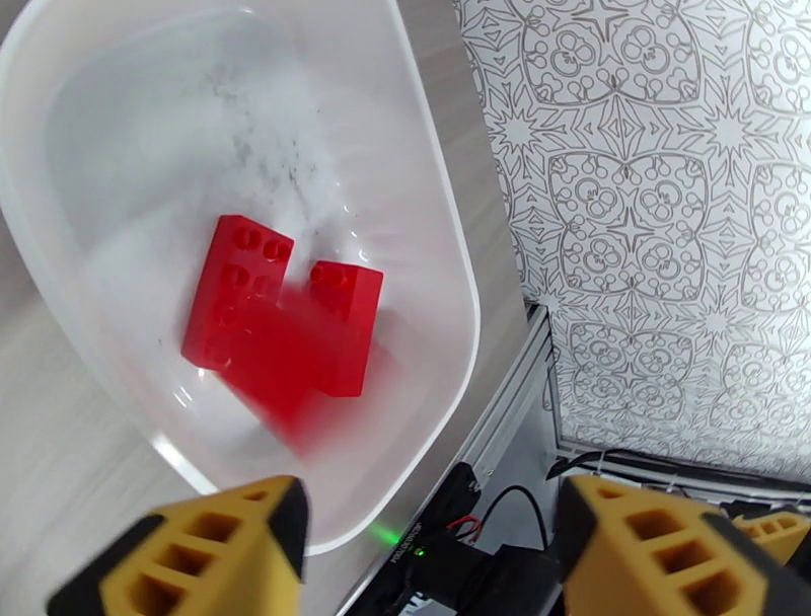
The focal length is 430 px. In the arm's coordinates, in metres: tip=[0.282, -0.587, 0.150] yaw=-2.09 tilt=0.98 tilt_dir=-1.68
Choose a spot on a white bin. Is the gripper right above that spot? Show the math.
White bin: pixel (152, 102)
Going straight down, the gripper lands at: (186, 387)
Offset right in the picture ≈ -0.017 m
Offset up in the picture ≈ 0.120 m
Picture right, in the arm's axes = (cos(yaw), sin(yaw)) = (cos(-2.09), sin(-2.09)) = (-0.496, -0.868)
Picture up, in the arm's axes = (-sin(yaw), cos(yaw)) = (0.868, -0.496)
Move = offset right * picture right + offset up * picture up = -0.017 * (-0.496, -0.868) + 0.120 * (0.868, -0.496) = (0.113, -0.045) m
New position = tip + move = (0.282, -0.587) + (0.113, -0.045) = (0.395, -0.632) m
Distance to move = sqrt(0.113^2 + (-0.045)^2) = 0.122 m
Lined up (within 0.02 m)? 0.122 >= 0.02, so no
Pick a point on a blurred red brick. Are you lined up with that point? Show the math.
Blurred red brick: pixel (314, 371)
Going straight down, the gripper lands at: (186, 387)
Offset right in the picture ≈ 0.059 m
Offset up in the picture ≈ -0.001 m
Picture right, in the arm's axes = (cos(yaw), sin(yaw)) = (cos(-2.09), sin(-2.09)) = (-0.496, -0.868)
Picture up, in the arm's axes = (-sin(yaw), cos(yaw)) = (0.868, -0.496)
Move = offset right * picture right + offset up * picture up = 0.059 * (-0.496, -0.868) + (-0.001) * (0.868, -0.496) = (-0.030, -0.051) m
New position = tip + move = (0.282, -0.587) + (-0.030, -0.051) = (0.252, -0.638) m
Distance to move = sqrt((-0.030)^2 + (-0.051)^2) = 0.059 m
Lined up (within 0.02 m)? 0.059 >= 0.02, so no
